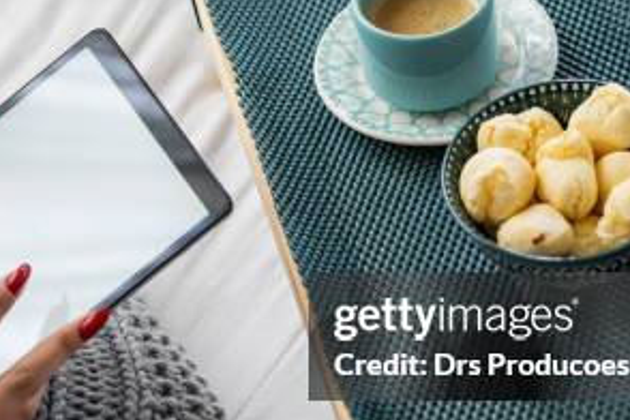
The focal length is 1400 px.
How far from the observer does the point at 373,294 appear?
2.53ft

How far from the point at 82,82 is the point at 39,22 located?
0.33m

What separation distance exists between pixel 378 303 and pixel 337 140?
0.13m

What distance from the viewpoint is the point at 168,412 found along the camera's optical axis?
84cm

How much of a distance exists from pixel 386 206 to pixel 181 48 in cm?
40

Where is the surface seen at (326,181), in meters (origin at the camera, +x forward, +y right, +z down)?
(0.83, 0.01, -0.02)

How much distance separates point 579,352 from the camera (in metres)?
0.73

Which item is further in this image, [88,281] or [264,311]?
[264,311]

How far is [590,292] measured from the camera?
74cm

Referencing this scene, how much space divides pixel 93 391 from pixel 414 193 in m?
0.22

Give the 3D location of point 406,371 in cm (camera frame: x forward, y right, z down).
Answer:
(74, 5, 9)

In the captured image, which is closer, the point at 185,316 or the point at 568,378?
the point at 568,378

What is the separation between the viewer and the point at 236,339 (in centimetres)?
98

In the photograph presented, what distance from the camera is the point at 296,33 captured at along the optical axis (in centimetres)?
91

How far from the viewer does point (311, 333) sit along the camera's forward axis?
762 mm

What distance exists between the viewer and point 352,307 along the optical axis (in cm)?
77

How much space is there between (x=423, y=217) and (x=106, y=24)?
475 mm

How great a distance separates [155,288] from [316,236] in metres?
0.24

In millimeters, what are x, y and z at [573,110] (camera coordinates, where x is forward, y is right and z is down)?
(785, 142, -55)

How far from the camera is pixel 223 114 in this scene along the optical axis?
1.10 metres
